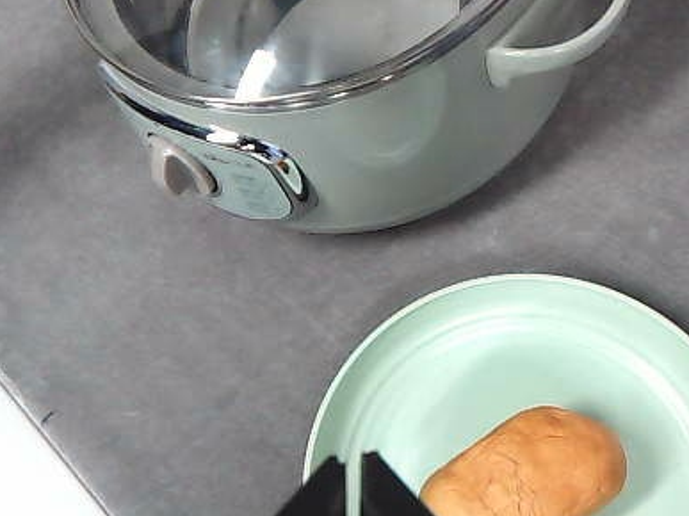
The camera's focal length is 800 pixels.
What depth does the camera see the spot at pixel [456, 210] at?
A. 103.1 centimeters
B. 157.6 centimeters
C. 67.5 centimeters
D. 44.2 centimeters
D.
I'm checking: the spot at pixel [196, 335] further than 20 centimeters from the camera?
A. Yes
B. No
A.
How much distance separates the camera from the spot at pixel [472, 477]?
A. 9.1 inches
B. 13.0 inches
B.
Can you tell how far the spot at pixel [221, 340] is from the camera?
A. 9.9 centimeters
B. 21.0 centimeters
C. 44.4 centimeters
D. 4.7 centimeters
C.
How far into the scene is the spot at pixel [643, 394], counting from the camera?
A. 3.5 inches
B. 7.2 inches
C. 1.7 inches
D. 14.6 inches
D.
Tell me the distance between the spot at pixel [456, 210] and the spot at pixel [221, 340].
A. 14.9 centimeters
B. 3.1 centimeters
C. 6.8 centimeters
A.
